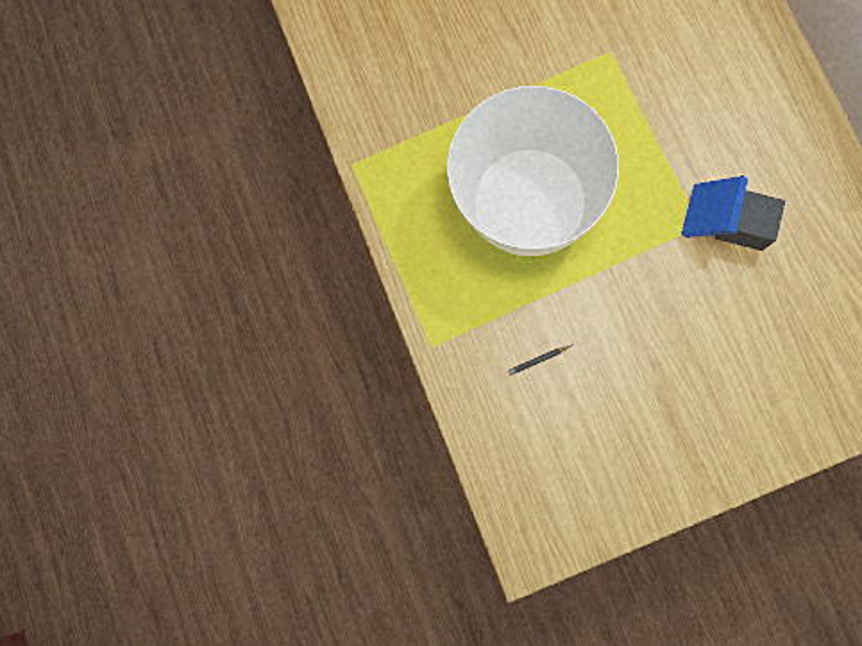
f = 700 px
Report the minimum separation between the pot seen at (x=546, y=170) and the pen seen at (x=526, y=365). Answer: About 5 in
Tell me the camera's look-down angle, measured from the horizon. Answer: About 79°
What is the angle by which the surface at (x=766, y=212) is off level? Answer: About 0°
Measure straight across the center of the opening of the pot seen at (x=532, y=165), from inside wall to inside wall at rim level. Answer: About 7 in
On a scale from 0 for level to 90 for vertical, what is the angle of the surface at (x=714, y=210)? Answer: About 54°
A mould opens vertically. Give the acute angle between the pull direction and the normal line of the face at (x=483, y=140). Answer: About 78°
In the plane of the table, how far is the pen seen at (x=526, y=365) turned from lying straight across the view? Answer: About 23°
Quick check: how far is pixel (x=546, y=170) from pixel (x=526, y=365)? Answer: About 10 in
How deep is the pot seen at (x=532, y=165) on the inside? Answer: About 5 in
